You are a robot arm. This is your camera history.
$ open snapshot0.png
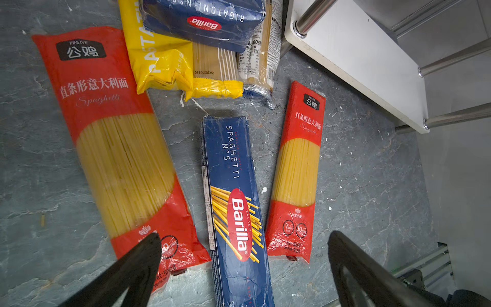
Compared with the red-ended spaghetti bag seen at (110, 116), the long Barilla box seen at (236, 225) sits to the right in the photo.
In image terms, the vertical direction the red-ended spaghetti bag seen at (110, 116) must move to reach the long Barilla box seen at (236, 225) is down.
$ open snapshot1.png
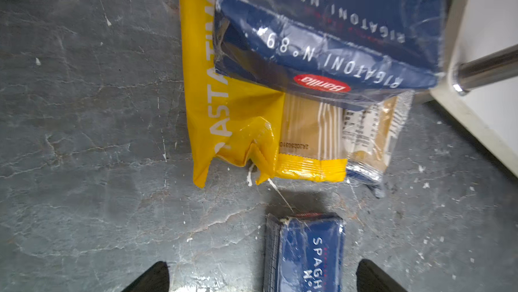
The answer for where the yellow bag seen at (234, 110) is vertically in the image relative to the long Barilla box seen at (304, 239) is up.
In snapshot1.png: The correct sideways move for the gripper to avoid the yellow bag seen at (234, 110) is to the right.
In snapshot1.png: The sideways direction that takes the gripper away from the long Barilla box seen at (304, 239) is left.
